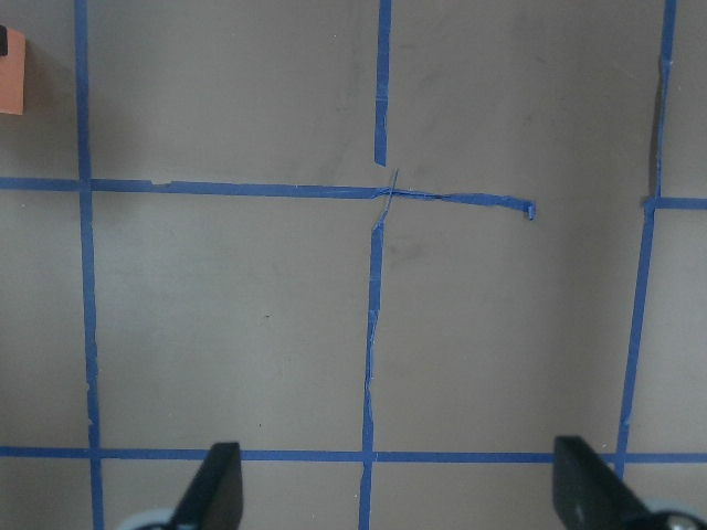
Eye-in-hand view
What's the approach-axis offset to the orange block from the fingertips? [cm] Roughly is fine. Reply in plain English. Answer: 24 cm.
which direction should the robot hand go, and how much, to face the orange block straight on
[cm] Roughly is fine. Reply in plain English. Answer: Just 27 cm left and 16 cm up.
